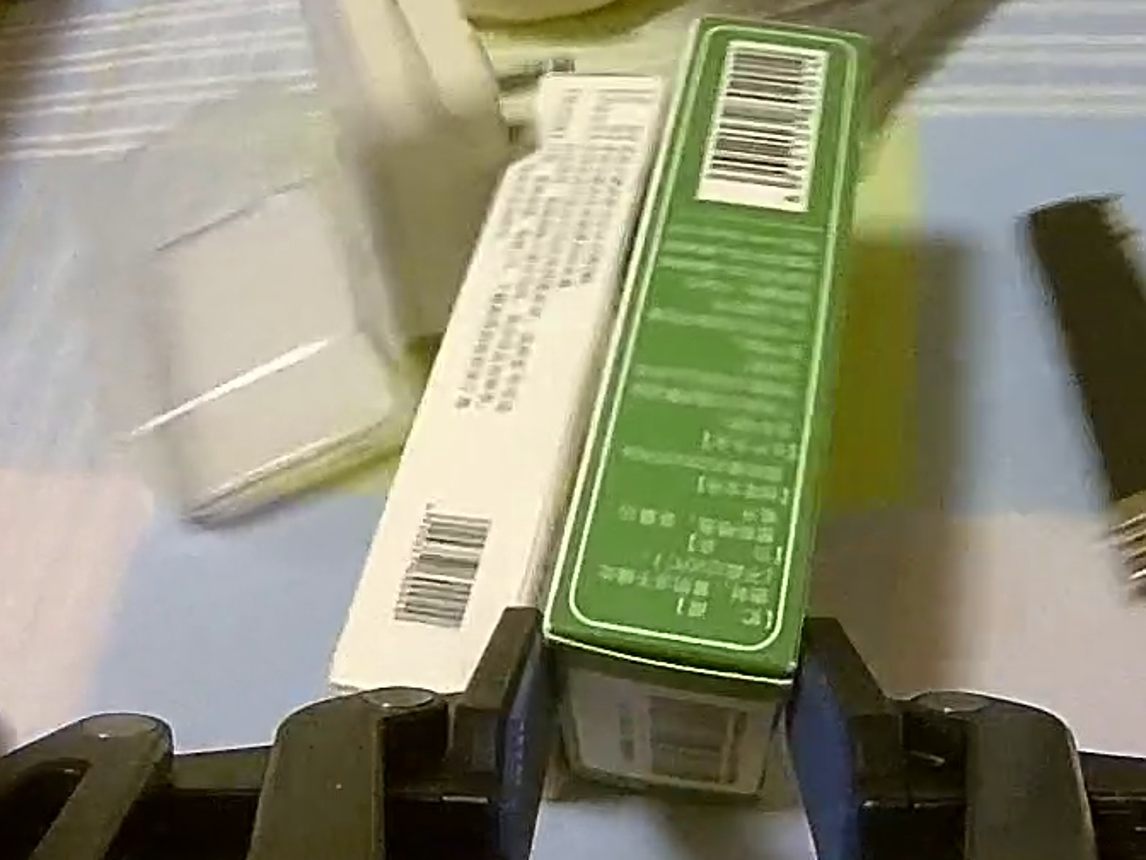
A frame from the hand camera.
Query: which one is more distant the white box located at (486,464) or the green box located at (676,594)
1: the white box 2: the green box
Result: 1: the white box
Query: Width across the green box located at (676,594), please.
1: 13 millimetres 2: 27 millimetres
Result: 2: 27 millimetres
